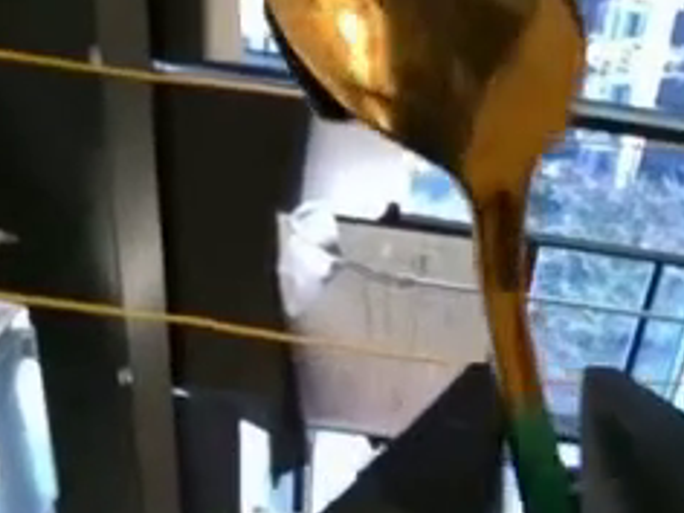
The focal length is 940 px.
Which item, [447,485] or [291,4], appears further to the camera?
[291,4]

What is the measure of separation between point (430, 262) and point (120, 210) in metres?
1.278

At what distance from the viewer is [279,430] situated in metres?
4.128

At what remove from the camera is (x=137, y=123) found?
371.8 centimetres

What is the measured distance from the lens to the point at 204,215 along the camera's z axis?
381.8 centimetres

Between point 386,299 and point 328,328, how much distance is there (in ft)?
0.938

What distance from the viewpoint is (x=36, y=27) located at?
11.897 ft

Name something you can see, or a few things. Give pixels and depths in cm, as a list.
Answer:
- gold-headed spoon [427, 4]: 10.0 cm

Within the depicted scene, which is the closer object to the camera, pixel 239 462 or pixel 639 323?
pixel 639 323

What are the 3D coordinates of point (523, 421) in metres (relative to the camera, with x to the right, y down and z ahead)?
(0.018, 0.016, 0.090)

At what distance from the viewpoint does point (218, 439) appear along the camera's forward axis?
430.8 cm

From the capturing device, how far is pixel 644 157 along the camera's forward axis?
3351 mm

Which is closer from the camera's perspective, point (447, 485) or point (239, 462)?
point (447, 485)

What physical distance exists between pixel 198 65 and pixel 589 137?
4.844 ft

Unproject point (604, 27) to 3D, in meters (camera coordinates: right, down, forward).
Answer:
(0.919, -0.801, 3.186)

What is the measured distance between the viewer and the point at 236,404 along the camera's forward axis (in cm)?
419.0

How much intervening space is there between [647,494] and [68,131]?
3.921m

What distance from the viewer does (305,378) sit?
13.120 ft
